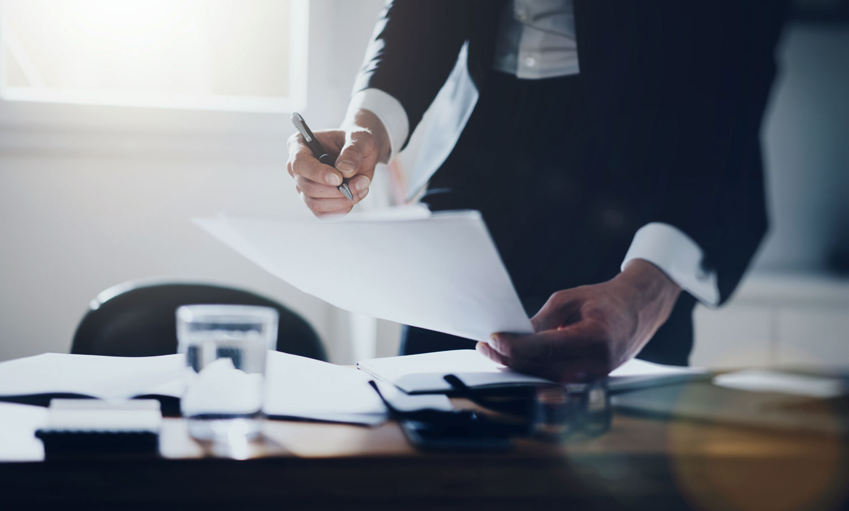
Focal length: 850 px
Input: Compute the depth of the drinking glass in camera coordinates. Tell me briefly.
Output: Roughly 65.4 cm from the viewpoint.
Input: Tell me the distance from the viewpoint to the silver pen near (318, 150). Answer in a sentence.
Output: I'd estimate 93.5 cm.
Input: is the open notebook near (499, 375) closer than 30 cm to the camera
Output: no
